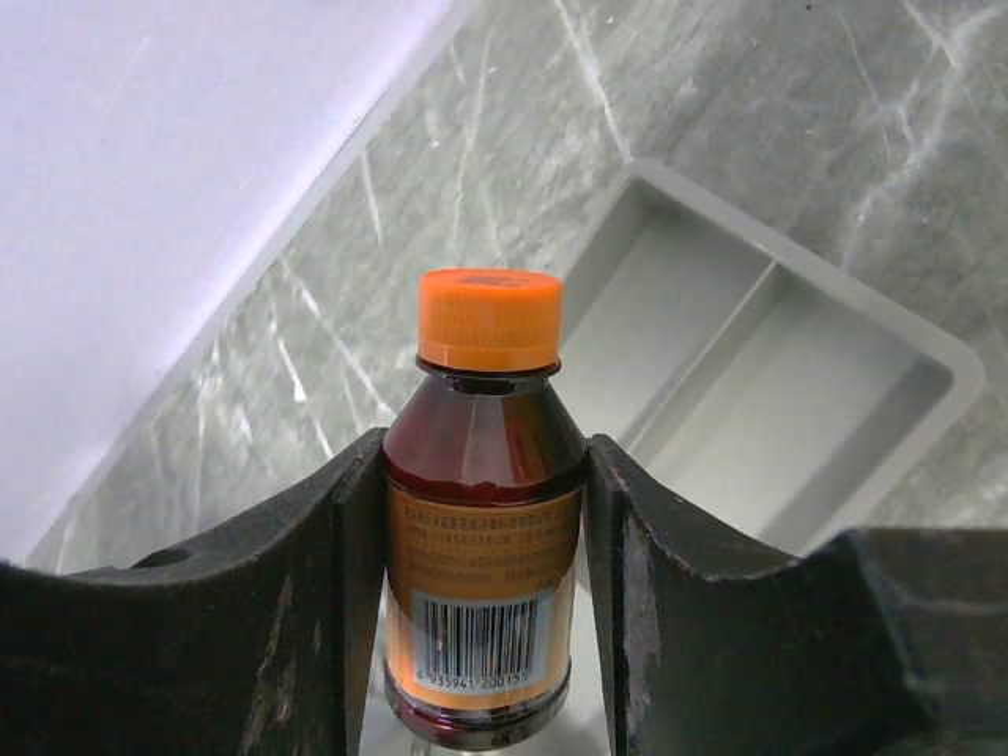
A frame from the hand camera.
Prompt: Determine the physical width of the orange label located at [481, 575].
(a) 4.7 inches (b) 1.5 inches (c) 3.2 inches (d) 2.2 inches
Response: (b) 1.5 inches

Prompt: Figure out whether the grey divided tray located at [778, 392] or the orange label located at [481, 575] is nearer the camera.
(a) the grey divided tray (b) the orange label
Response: (b) the orange label

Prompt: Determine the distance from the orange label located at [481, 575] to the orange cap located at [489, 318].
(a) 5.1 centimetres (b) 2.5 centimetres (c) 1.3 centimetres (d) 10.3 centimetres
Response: (a) 5.1 centimetres

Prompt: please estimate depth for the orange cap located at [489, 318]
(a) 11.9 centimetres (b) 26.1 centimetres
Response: (a) 11.9 centimetres

